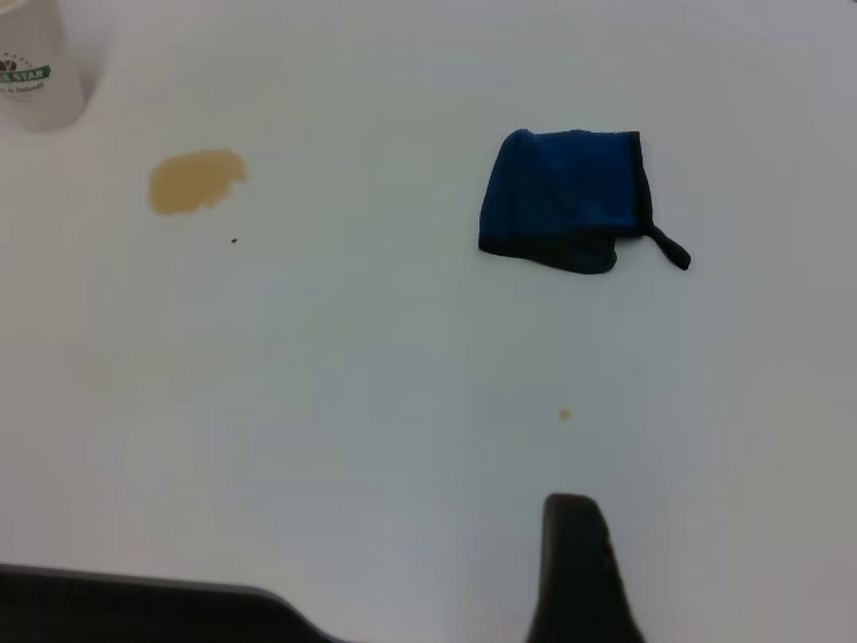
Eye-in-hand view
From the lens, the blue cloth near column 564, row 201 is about 59.8 centimeters away.
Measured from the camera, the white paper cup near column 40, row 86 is 61.2 centimeters away.
